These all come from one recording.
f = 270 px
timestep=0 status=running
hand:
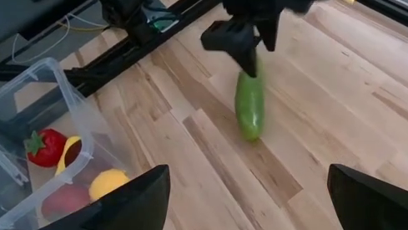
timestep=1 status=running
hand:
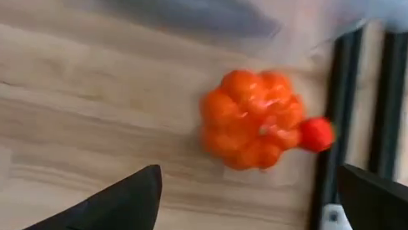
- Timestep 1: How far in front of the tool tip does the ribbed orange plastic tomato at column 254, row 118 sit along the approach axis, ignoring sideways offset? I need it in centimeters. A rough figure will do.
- I'd say 9cm.
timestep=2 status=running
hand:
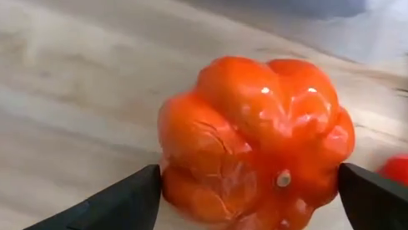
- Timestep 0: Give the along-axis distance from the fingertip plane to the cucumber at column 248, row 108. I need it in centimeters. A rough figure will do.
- Looks like 31cm.
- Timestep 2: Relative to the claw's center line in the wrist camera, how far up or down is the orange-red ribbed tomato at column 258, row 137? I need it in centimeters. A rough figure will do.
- Offset is 2cm up.
